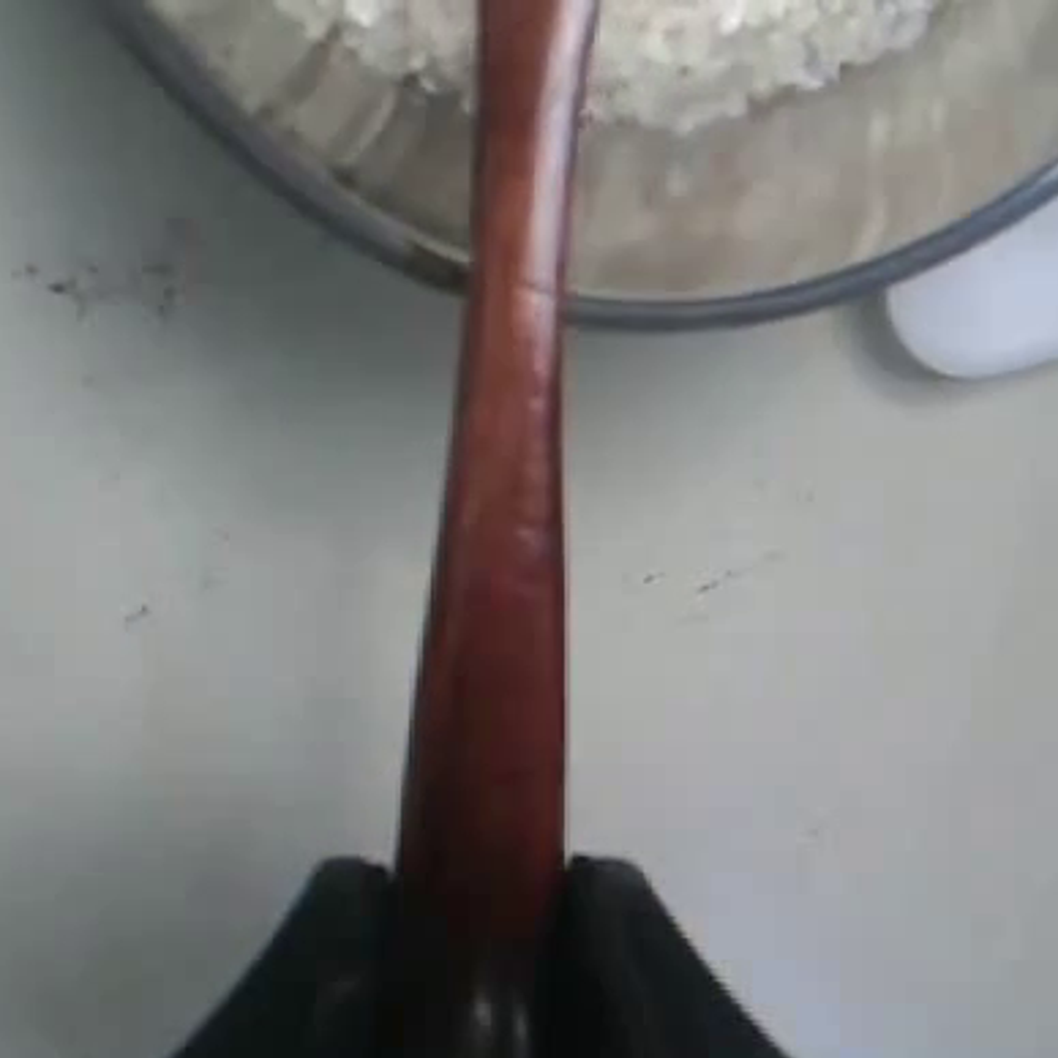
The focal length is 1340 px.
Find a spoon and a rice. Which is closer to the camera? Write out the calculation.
Spoon: pixel (497, 573), depth ~ 10.4 cm
Rice: pixel (737, 42), depth ~ 13.8 cm
Compare the depths: 10.4 < 13.8
Answer: spoon
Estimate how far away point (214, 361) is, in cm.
17.8
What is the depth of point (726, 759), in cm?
28.1
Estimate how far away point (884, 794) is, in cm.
31.5
